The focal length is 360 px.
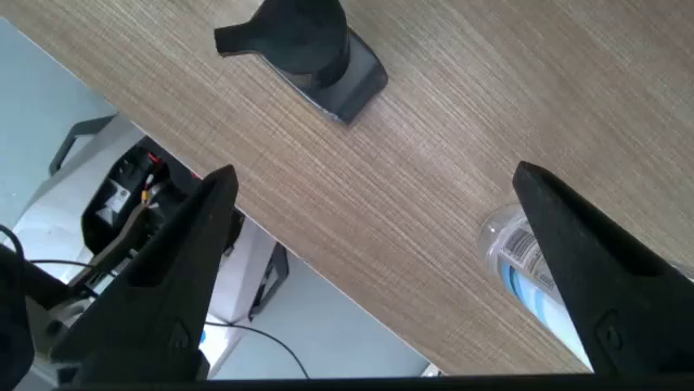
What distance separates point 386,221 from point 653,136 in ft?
0.68

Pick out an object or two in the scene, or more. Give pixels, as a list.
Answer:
- clear labelled bottle [521, 255]
- dark bottle [315, 49]

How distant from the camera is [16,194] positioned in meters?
1.09

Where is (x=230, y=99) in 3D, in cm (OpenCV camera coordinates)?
(-8.5, -6.8, 25.9)

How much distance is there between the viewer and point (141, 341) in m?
0.06

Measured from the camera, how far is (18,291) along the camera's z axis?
1.184ft

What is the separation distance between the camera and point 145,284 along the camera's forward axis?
7.6cm

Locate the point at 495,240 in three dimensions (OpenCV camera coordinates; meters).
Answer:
(0.104, 0.034, 0.247)

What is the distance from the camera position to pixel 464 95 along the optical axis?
0.26 metres

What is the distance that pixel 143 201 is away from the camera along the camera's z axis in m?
0.87

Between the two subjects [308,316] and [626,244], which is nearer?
[626,244]

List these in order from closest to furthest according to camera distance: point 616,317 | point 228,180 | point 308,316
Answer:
point 616,317
point 228,180
point 308,316

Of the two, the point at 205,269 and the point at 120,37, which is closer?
the point at 205,269

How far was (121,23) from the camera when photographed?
252 mm

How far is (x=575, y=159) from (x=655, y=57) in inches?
3.49

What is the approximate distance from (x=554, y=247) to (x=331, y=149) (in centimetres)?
18.6

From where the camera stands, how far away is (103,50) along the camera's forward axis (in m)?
0.26
